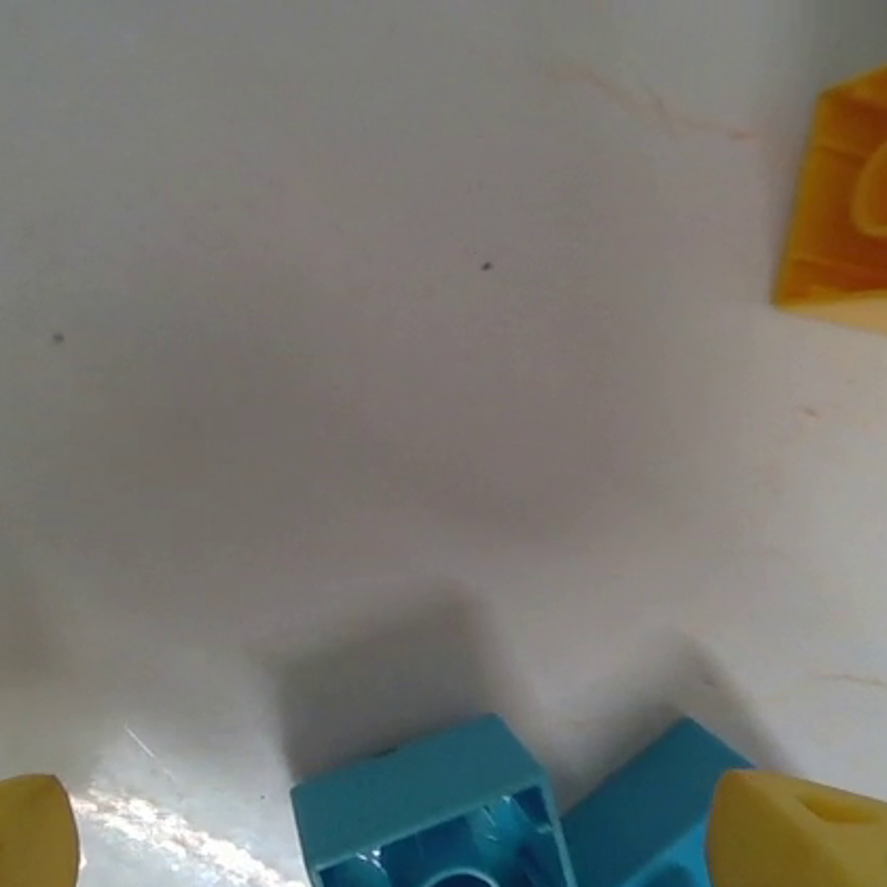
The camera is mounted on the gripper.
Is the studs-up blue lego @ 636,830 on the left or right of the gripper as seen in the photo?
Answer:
Right
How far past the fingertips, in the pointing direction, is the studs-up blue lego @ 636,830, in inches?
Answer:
About 0.7 in
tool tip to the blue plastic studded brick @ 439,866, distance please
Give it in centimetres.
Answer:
About 1.6 cm
